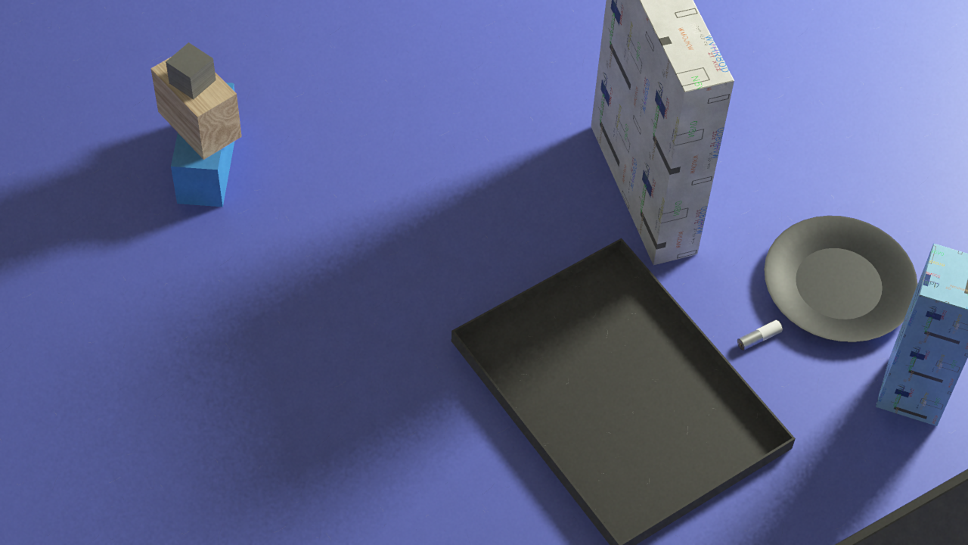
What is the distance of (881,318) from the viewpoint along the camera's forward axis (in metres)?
2.07

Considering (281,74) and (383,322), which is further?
(281,74)

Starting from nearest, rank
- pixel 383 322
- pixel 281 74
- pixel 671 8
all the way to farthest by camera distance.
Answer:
pixel 671 8 → pixel 383 322 → pixel 281 74

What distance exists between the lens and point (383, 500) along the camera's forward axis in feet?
6.36

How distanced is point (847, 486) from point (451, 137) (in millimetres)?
612

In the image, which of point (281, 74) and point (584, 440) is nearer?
point (584, 440)

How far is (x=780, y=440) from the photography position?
6.531 feet

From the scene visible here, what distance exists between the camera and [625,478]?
6.426ft

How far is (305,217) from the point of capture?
84.26 inches

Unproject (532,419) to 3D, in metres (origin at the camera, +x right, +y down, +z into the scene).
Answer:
(0.050, 0.154, 1.995)

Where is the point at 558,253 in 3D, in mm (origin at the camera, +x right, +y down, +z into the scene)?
(83, -22, 2123)

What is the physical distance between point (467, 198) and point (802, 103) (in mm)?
425

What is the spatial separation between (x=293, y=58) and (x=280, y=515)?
61.2cm

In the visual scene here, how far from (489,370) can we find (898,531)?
0.67 meters

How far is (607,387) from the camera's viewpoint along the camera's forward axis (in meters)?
2.02

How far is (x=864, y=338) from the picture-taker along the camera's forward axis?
2.05 metres

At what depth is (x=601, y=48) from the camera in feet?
6.93
